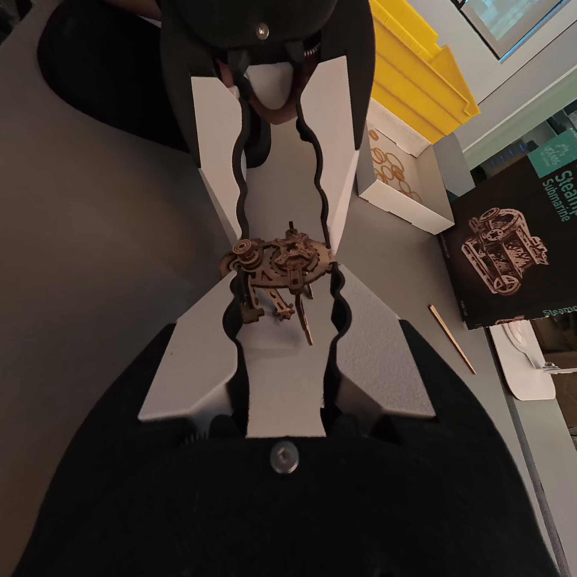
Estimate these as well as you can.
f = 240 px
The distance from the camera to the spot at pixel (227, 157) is 0.134 metres.
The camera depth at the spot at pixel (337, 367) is 0.074 metres.
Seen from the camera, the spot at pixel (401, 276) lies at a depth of 0.314 metres.
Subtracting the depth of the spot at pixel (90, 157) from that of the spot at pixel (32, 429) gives -0.057 metres.
